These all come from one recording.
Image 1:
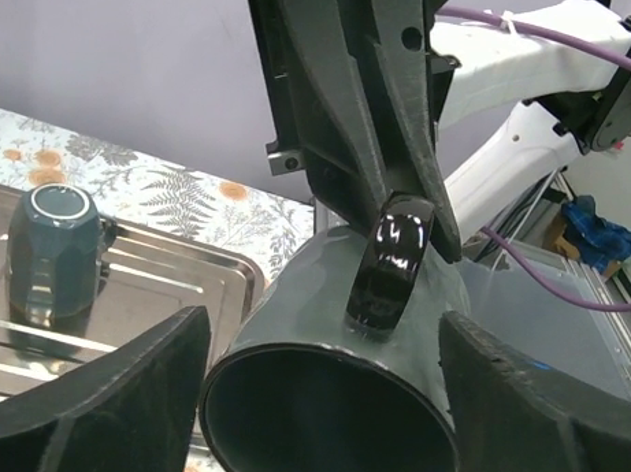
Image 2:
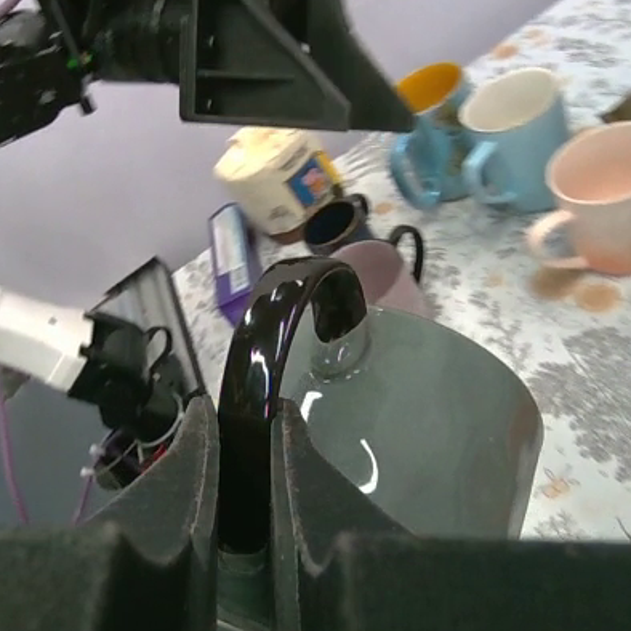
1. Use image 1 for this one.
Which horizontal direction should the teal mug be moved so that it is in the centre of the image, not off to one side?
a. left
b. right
b
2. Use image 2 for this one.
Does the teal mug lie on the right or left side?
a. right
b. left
a
